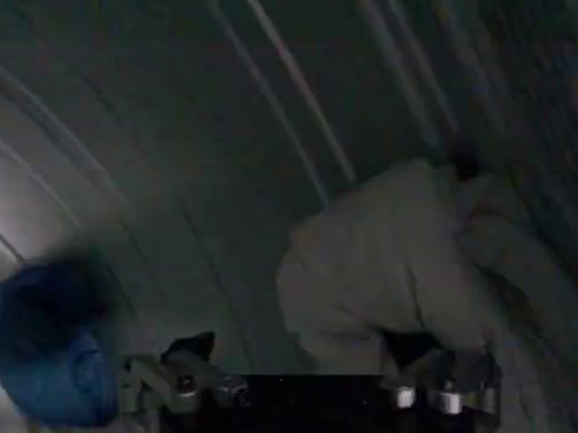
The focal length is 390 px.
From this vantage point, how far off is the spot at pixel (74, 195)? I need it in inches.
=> 9.2 inches
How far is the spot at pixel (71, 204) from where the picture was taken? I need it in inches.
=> 9.3 inches
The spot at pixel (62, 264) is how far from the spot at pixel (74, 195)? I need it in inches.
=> 1.9 inches
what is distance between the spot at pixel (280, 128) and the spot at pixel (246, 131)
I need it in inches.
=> 0.7 inches
